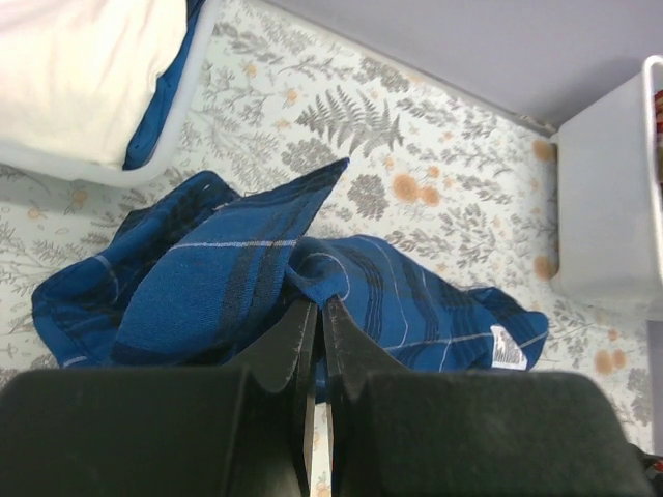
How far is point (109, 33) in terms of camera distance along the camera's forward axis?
0.33 metres

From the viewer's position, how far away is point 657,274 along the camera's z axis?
0.46m

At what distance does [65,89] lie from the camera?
12.35 inches

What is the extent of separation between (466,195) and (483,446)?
1.980 ft

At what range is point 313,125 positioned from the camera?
20.32 inches

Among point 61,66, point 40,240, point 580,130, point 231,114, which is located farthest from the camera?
point 580,130

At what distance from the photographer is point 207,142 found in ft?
1.51

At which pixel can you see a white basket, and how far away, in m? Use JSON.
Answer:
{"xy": [82, 174], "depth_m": 0.310}

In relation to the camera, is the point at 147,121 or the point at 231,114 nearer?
the point at 147,121

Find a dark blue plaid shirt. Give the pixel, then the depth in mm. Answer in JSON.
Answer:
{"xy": [207, 274], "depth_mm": 127}

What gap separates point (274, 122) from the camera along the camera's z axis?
496mm

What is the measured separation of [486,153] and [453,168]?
7.5cm

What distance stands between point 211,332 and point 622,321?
2.507ft

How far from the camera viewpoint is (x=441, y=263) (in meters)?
0.55

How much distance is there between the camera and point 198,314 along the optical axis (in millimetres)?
125

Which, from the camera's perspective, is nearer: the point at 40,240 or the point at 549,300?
the point at 40,240

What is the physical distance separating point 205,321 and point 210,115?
397 millimetres

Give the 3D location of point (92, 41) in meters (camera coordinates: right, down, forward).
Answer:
(-0.184, -0.168, 0.320)

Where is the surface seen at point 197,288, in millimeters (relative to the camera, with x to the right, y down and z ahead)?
(-39, 11, 126)
